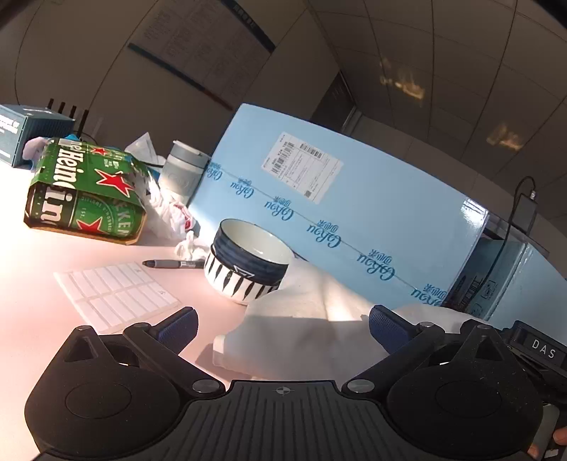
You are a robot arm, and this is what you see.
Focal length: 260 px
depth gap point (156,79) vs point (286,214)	1.00 m.
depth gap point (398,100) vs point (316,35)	0.67 m.
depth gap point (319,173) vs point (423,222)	0.08 m.
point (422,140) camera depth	3.65 m.
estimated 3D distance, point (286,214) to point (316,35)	2.98 m.
